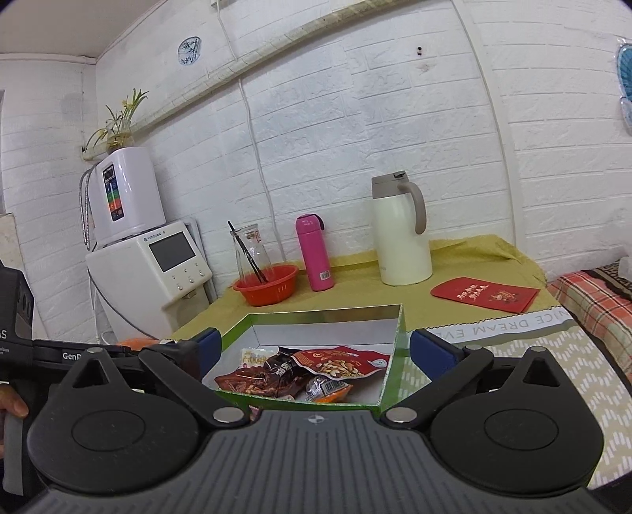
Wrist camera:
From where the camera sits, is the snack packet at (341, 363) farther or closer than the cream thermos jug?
closer
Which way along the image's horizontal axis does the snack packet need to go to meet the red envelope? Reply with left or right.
right
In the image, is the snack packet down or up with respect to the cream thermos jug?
down
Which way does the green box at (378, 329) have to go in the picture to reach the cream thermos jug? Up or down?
up
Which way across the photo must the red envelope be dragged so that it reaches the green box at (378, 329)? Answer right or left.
left
